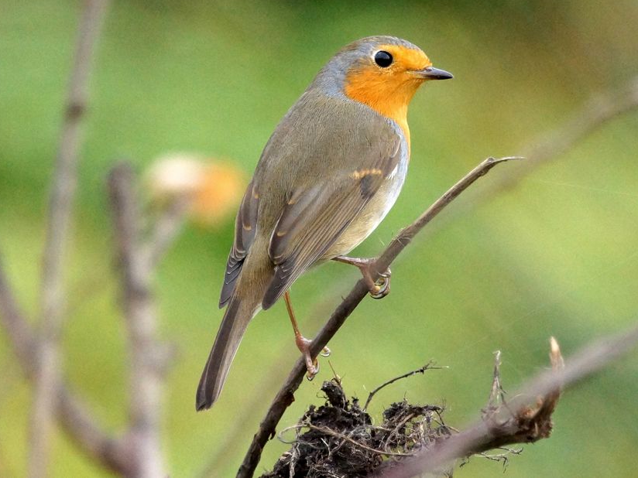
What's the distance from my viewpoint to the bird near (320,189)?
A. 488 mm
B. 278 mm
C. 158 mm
A.
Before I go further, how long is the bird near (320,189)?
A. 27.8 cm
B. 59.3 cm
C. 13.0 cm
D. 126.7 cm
C.
